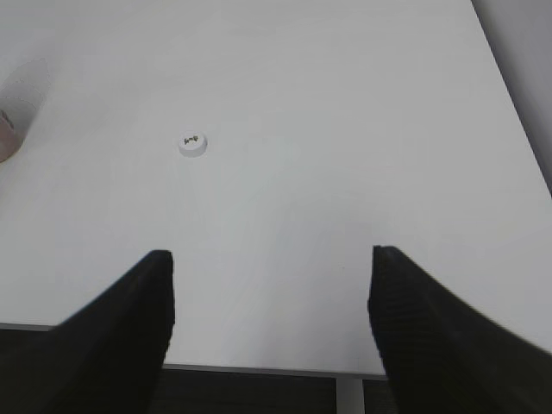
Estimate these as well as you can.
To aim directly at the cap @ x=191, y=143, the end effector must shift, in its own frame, down.
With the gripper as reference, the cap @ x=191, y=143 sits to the left.
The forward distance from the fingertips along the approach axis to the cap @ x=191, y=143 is 326 mm.
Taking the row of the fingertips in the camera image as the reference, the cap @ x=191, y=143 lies above it.
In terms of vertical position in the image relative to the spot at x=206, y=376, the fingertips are further up.
